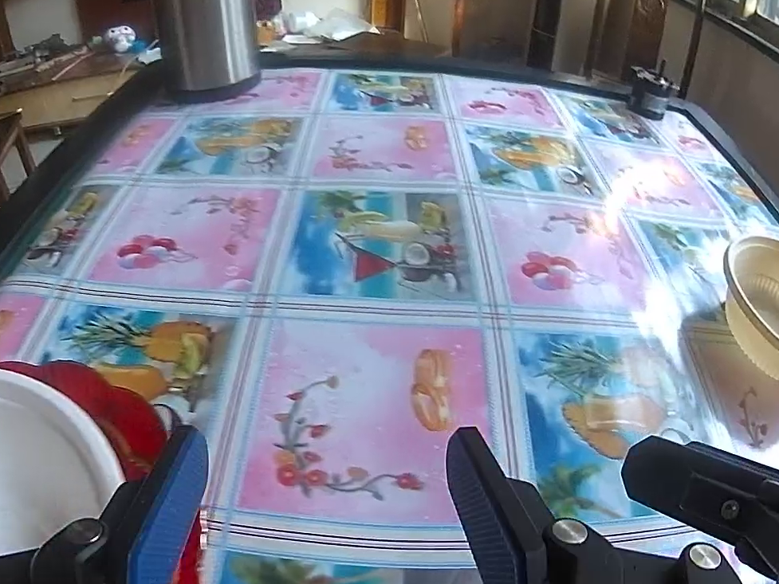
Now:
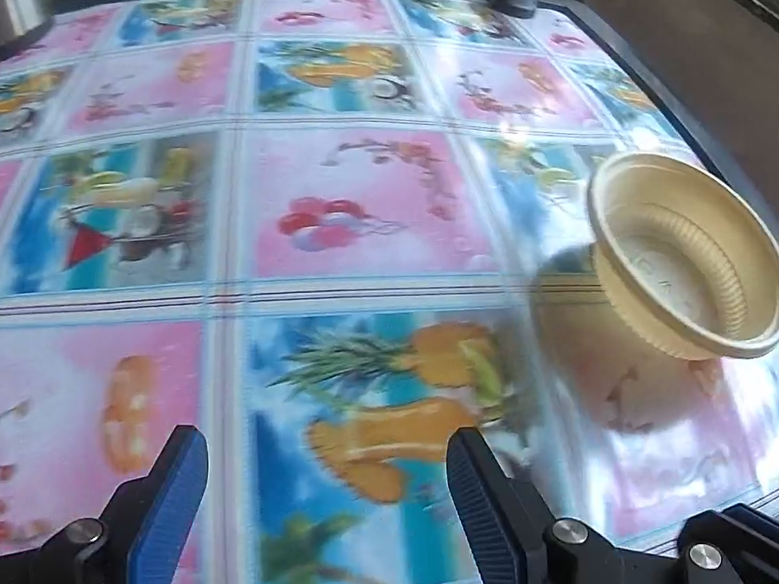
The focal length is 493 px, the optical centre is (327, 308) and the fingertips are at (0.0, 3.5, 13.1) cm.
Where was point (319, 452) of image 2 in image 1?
[571, 422]
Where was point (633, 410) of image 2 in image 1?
[754, 415]
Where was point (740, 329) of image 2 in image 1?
out of view
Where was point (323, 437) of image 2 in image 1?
[572, 413]
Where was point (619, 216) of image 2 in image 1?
[740, 282]
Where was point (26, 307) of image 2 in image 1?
[321, 305]
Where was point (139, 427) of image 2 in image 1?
[443, 399]
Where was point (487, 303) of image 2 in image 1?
[662, 336]
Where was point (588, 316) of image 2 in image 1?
[723, 350]
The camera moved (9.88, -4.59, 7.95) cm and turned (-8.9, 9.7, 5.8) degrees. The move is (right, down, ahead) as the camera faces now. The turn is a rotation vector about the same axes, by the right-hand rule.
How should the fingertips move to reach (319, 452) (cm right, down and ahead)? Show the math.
In image 1: (571, 422)
Lens distortion: too large to triangulate
Depth ≈ 19.0 cm
Right of the camera ≈ -0.3 cm
Down from the camera ≈ 5.7 cm
From the fingertips = (right, down, depth) - fingertips = (-0.3, 5.7, 19.0) - (0.0, 3.5, 13.1) = (-0.3, 2.2, 5.9) cm
Would the fingertips close on that exact spot? no
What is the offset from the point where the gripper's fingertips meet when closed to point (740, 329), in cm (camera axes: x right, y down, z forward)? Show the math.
In image 1: out of view, so can't triangulate
Depth ≈ 21.4 cm
Right of the camera ≈ 24.3 cm
Down from the camera ≈ 1.2 cm
From the fingertips = (right, down, depth) - fingertips = (24.3, 1.2, 21.4) - (0.0, 3.5, 13.1) = (24.3, -2.3, 8.3) cm
Would the fingertips close on that exact spot? no
